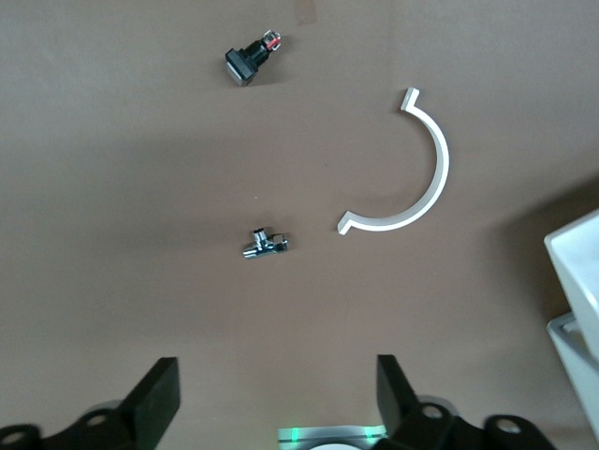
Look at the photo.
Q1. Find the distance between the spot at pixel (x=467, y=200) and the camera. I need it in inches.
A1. 19

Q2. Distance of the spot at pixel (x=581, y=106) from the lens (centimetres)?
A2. 43

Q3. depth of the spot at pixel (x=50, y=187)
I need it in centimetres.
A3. 47

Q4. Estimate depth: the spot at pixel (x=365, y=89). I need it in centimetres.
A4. 42

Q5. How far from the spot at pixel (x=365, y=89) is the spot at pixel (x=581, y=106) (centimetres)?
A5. 26

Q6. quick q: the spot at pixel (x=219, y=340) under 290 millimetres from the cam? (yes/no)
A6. No.

